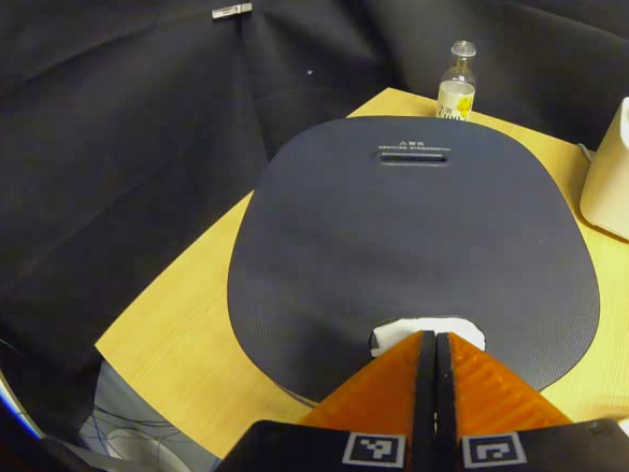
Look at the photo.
**Question:** What distance is there between the dark rice cooker at <408, 241> and the spot at pixel <467, 357>? [centimetres] Round it. Don't use digits.
**Answer:** Nine centimetres

**Question:** Give me the depth of the spot at pixel <375, 343>. [centimetres] Round it. Don't use digits.
**Answer:** Sixteen centimetres

**Question:** What's the camera depth reading for the spot at pixel <602, 186>? [centimetres] Round it. Don't use digits.
**Answer:** Thirty-five centimetres

**Question:** please estimate depth for the spot at pixel <424, 317>
[centimetres] Round it. Don't use digits.
**Answer:** Seventeen centimetres

